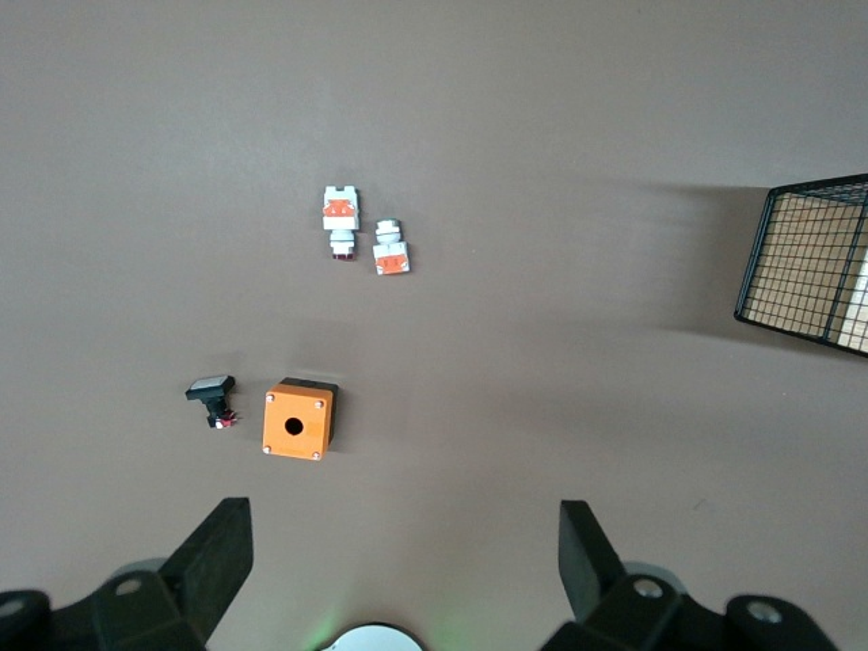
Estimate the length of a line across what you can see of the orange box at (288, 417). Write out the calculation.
Physical size ≈ 7.8 cm
Edges: (265, 414), (332, 423)
Size in pixels = √((332 − 265)² + (423 − 414)²) = 68 px
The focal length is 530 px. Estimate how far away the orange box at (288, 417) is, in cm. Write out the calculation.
Depth = focal length × physical size ÷ size in pixels = 530 × 7.8 ÷ 68 = 60.8 cm
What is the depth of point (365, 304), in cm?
64.6
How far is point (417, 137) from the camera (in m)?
0.61
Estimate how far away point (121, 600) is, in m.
0.10
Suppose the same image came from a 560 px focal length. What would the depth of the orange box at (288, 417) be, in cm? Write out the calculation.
Depth = focal length × physical size ÷ size in pixels = 560 × 7.8 ÷ 68 = 64.2 cm
